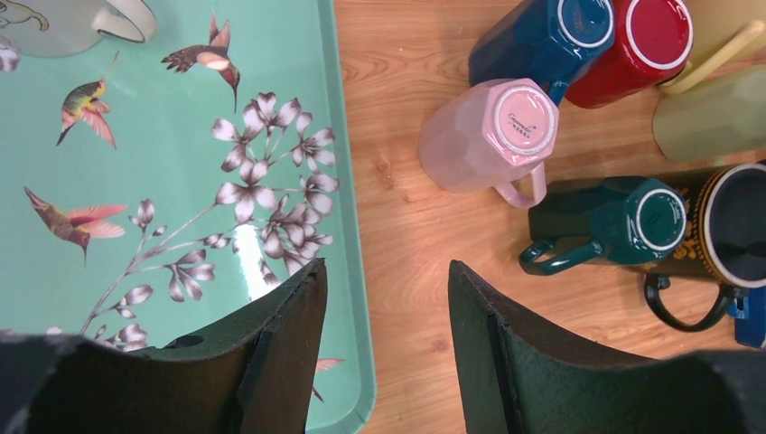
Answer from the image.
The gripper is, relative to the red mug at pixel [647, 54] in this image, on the left.
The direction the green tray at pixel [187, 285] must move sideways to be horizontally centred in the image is right.
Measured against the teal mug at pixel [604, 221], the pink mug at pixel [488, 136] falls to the left in the image.
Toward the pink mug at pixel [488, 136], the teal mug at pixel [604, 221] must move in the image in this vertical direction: up.
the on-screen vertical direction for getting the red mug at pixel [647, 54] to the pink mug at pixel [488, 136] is down
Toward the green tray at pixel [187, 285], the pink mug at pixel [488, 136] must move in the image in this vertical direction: down.
